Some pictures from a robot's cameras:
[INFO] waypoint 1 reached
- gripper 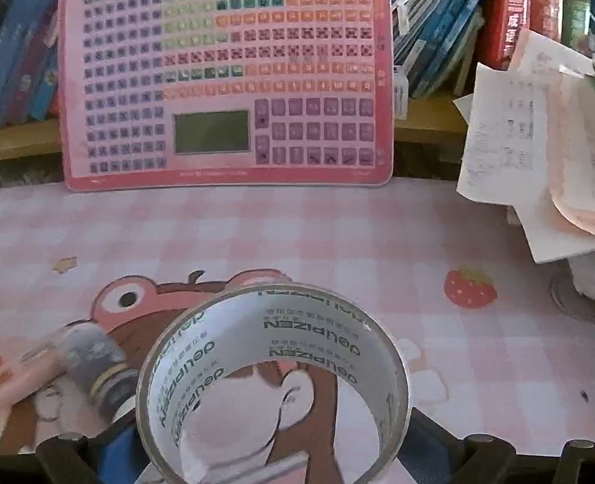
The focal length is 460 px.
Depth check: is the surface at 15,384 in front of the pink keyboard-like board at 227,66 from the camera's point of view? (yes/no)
Yes.

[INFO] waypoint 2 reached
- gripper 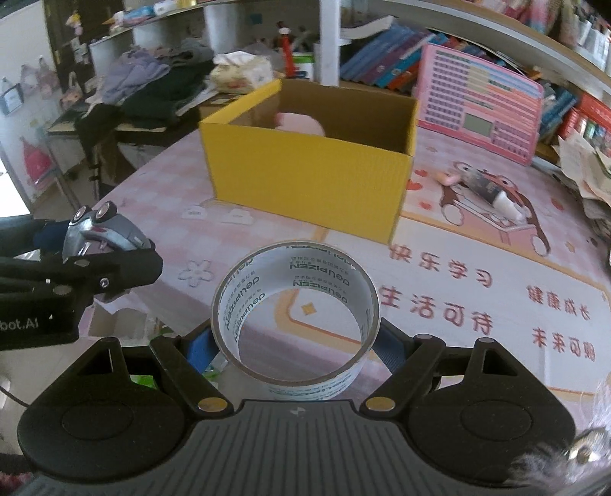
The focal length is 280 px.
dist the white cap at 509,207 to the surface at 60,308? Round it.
About 51 centimetres.

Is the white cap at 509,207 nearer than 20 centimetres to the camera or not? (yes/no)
No.

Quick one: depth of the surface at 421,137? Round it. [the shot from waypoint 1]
About 41 centimetres.

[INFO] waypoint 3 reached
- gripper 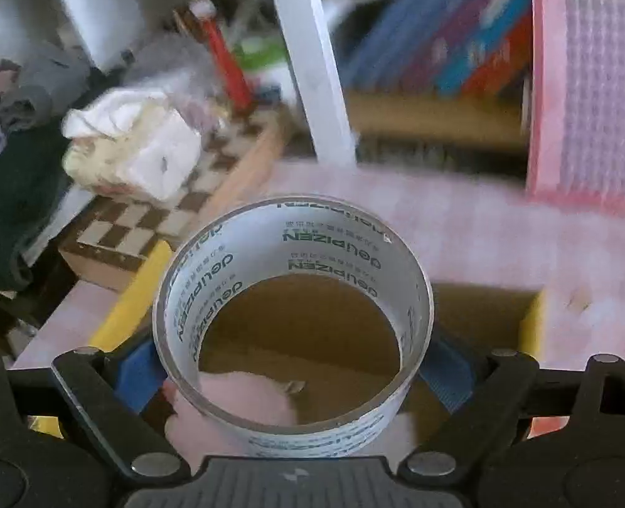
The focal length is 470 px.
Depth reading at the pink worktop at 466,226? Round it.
About 41 centimetres.

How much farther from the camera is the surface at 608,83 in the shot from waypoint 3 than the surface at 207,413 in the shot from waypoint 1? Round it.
10 centimetres.

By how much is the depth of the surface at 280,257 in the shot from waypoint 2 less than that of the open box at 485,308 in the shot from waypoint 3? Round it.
8 centimetres.

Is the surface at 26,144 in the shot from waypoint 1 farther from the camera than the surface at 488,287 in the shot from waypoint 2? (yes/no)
Yes.

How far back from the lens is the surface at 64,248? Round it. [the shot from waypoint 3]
About 44 centimetres.

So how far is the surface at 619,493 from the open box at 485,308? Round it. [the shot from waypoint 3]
About 19 centimetres.

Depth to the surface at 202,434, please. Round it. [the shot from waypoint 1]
About 22 centimetres.

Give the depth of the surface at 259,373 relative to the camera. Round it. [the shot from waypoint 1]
About 25 centimetres.

